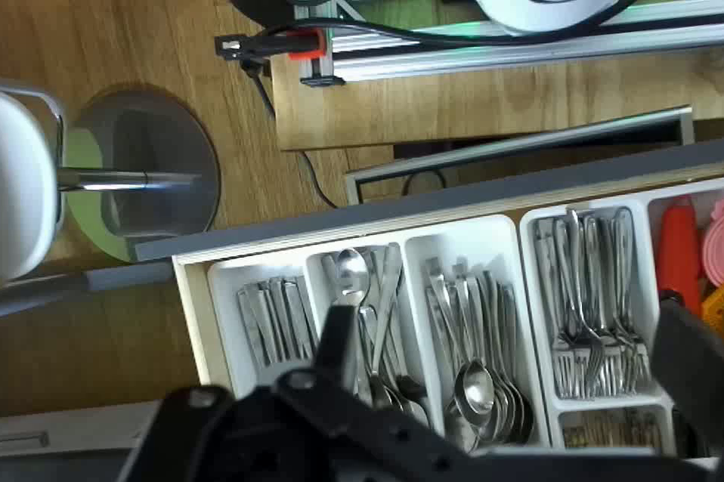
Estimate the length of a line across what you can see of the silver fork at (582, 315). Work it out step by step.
Physical span ≈ 17.3 cm
Endpoints: (565, 221), (594, 375)
Apparent span = sqrt((594 - 565)^2 + (375 - 221)^2) = 157 px
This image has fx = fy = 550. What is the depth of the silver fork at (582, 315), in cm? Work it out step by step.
Depth = focal length * physical span / apparent span = 550 * 17.3 / 157 = 60.6 cm
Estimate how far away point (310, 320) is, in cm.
68.0
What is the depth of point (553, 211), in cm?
58.4
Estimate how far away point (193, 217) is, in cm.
156.2
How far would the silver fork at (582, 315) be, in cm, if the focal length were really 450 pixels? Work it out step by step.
Depth = focal length * physical span / apparent span = 450 * 17.3 / 157 = 49.6 cm
